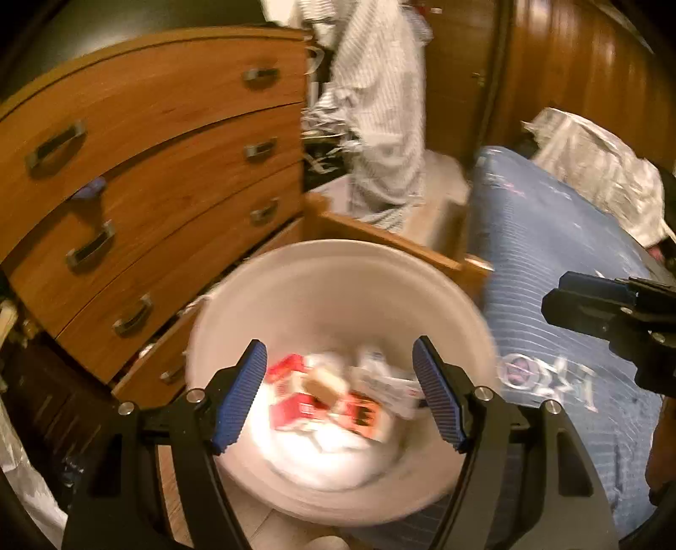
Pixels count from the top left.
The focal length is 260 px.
### Would you say the surface at column 381, row 486 lies more than 400 mm from where the camera is?
No.

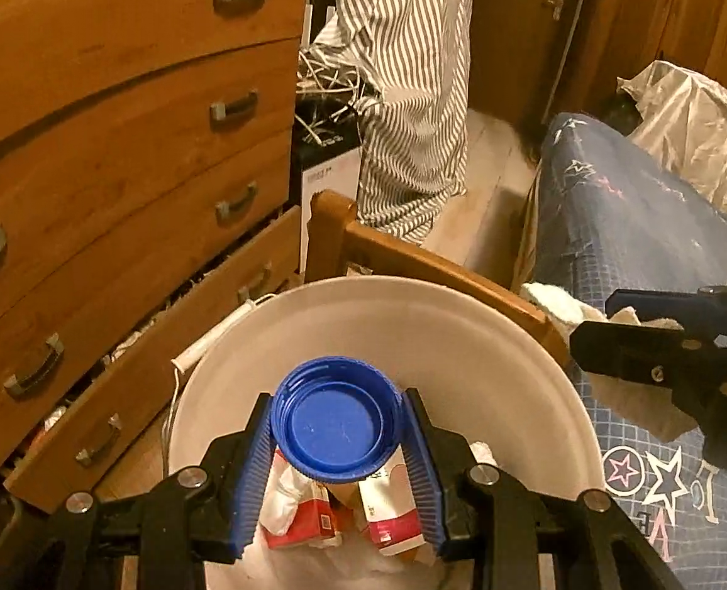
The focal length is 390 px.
### Would you say the surface at column 512, row 8 lies more than 1100 mm from where the camera is?
Yes.

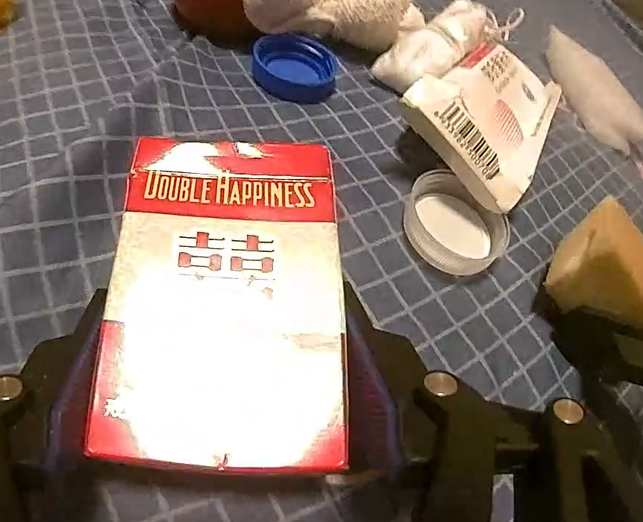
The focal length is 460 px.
### Would you say the surface at column 217, row 21 lies more than 80 mm from where the camera is?
Yes.

